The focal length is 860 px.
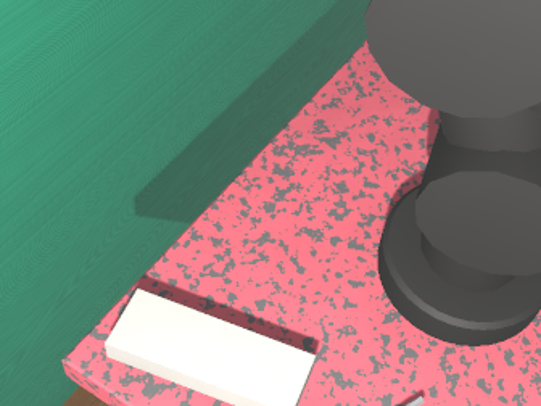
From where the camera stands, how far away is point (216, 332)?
0.614 meters

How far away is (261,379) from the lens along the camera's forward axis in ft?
1.955

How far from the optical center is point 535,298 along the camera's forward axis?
2.059 ft

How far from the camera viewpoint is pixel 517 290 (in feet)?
2.070

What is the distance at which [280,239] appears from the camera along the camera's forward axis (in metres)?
0.688

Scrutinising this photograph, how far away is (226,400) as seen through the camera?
0.607 m

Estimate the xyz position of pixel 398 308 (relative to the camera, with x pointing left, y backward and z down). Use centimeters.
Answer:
(-9.7, -64.9, 8.0)

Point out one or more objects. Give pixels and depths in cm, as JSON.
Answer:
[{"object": "block", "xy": [211, 356], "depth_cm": 60.4}]

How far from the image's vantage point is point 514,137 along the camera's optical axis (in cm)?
49.3

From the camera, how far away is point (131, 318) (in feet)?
2.027
